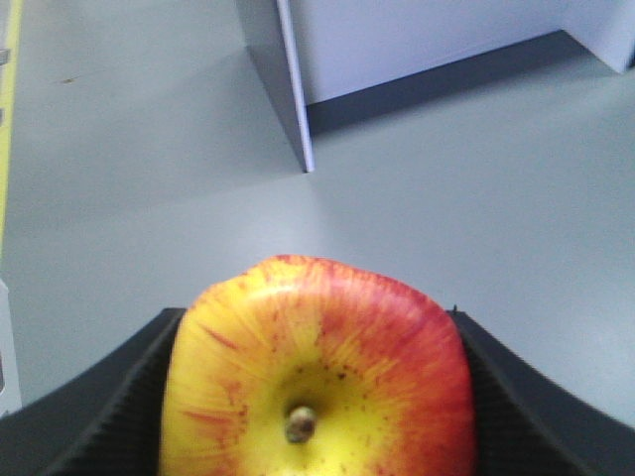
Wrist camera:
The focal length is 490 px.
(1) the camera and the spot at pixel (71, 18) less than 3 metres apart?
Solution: Yes
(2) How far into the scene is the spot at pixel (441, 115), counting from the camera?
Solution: 1.65 metres
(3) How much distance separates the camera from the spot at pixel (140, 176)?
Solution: 1.62 metres
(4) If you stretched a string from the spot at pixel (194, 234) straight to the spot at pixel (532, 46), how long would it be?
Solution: 1.39 metres
